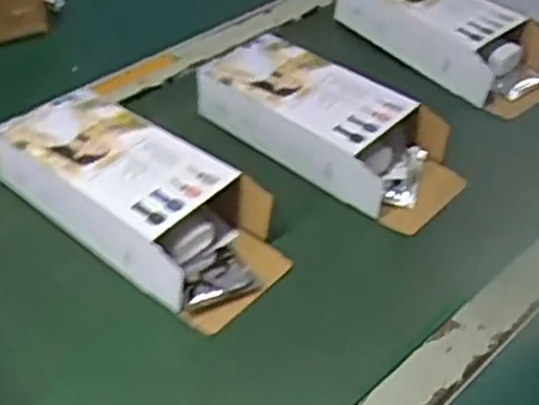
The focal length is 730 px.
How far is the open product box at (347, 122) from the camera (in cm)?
68.1
